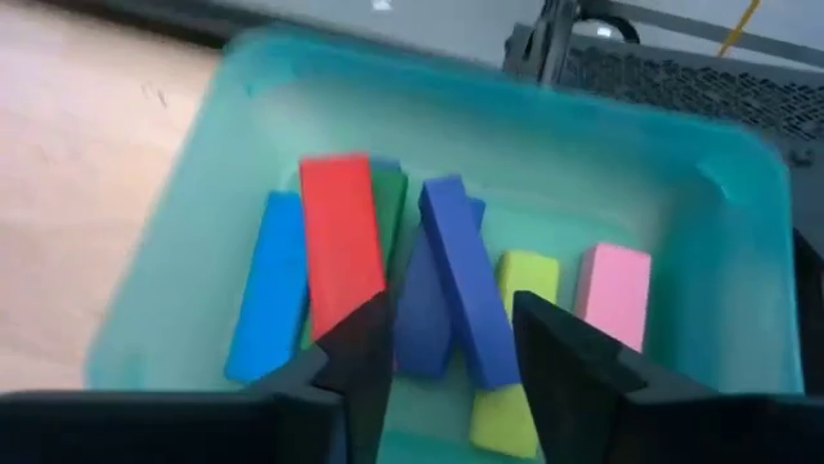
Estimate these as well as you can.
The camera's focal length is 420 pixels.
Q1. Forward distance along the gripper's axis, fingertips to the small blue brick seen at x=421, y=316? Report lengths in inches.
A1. 1.5 inches

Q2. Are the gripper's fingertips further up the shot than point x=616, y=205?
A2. no

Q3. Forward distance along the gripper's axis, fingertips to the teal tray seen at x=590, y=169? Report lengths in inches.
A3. 3.3 inches

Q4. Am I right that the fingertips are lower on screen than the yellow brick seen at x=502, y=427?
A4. no

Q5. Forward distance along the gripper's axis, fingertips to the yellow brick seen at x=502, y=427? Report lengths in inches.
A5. 0.7 inches

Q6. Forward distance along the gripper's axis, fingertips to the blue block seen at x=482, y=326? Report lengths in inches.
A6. 1.0 inches

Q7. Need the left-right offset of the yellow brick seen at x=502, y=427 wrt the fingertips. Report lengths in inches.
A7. 0.8 inches right

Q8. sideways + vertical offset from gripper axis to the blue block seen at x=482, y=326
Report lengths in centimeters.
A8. 1.2 centimeters right / 2.3 centimeters down

